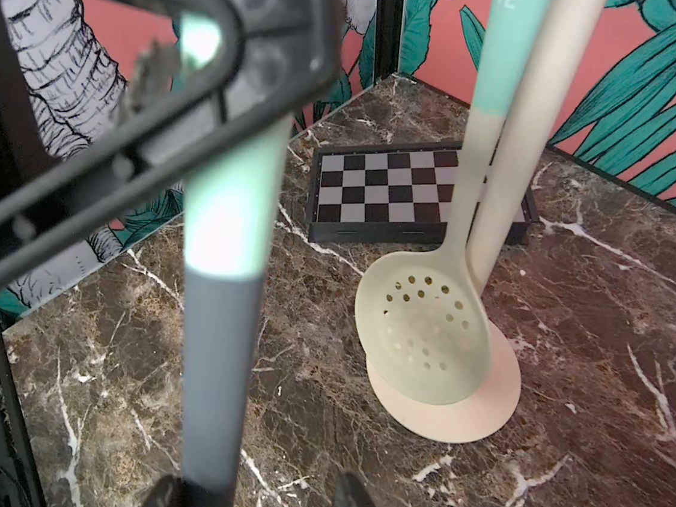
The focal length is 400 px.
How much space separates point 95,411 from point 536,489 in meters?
0.422

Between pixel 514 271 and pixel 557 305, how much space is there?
1.94 inches

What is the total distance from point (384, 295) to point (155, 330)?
28.4cm

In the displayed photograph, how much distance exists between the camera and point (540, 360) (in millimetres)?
434

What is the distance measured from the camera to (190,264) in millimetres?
60

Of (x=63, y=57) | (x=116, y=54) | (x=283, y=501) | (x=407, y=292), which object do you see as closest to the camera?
(x=407, y=292)

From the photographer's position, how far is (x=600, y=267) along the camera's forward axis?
0.493 metres

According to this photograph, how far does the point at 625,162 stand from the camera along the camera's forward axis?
579 millimetres

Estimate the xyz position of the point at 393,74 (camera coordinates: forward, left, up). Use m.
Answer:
(0.710, -0.084, 0.276)

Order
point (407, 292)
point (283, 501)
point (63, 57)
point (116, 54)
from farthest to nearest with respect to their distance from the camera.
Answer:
point (116, 54), point (63, 57), point (283, 501), point (407, 292)

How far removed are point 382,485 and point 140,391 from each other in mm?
260

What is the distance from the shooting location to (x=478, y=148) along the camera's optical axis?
0.194 metres

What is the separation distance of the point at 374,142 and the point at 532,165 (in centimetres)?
41.9

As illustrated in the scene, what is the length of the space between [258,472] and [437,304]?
0.221 metres

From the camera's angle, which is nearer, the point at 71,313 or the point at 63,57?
the point at 63,57

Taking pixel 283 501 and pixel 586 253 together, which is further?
pixel 586 253

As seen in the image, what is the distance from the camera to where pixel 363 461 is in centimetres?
37.6

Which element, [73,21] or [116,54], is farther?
[116,54]

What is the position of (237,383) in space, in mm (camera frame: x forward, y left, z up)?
(71, 19, -22)

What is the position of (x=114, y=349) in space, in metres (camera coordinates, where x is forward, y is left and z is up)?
(0.434, 0.265, -0.107)

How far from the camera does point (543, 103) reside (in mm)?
189

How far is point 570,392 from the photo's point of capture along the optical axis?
1.367 feet

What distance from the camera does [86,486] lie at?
35.2 cm
